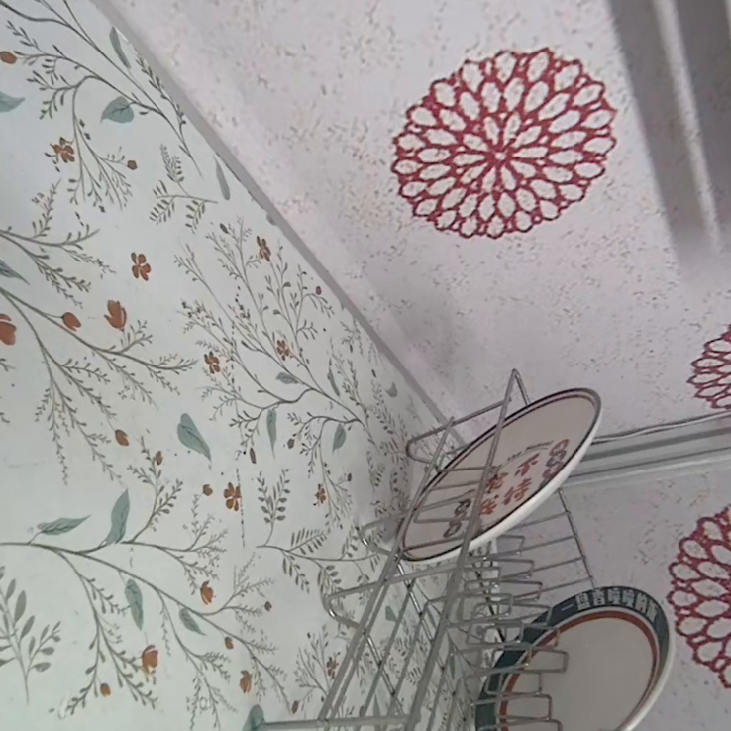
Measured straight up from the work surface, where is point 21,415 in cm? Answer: 0.0 cm
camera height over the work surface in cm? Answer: 25.8 cm
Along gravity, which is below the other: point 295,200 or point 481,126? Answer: point 295,200
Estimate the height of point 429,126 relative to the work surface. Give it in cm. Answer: 12.4 cm
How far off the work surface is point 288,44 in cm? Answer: 6.6 cm
